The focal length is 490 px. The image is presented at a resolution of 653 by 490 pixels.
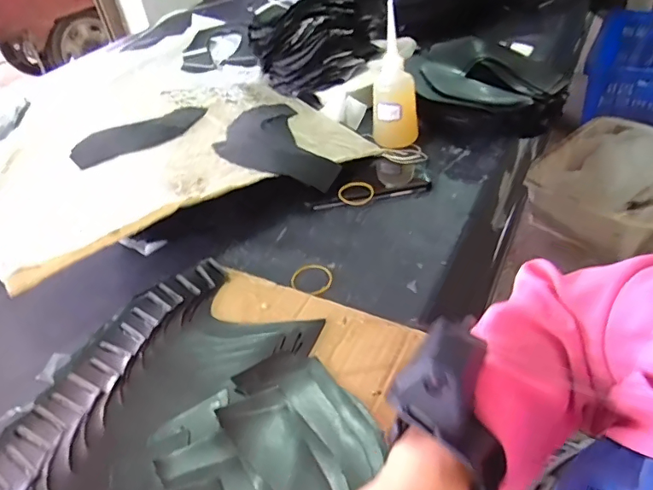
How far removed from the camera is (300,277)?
52.2cm

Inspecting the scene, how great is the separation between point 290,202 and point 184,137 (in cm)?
17.3

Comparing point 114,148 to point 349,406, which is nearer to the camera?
point 349,406

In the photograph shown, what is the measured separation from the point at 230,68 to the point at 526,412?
947 millimetres

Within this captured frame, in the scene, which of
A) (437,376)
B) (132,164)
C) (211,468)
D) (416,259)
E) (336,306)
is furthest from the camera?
(132,164)

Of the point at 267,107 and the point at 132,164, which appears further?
the point at 267,107

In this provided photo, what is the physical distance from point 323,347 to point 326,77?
507mm

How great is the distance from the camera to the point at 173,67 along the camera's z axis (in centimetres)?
107.7

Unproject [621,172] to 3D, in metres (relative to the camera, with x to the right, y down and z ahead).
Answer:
(0.956, -0.236, 1.582)

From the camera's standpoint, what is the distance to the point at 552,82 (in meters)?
0.687

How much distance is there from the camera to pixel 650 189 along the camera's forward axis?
152.5 cm

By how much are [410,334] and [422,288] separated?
0.065 metres

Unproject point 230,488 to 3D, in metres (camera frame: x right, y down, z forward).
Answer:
(-0.069, 0.177, 0.355)

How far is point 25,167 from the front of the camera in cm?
63.8

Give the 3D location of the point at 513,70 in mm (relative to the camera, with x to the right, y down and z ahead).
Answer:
(274, -256, 716)

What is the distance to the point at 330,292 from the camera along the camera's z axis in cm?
50.6

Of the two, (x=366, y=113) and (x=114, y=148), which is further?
(x=366, y=113)

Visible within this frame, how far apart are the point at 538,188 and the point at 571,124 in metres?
0.633

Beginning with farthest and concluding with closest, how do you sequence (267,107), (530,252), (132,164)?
1. (530,252)
2. (267,107)
3. (132,164)

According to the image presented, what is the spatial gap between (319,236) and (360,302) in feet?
0.376

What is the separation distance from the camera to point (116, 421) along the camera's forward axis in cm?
40.5

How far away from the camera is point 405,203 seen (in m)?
0.610

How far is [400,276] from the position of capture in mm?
520
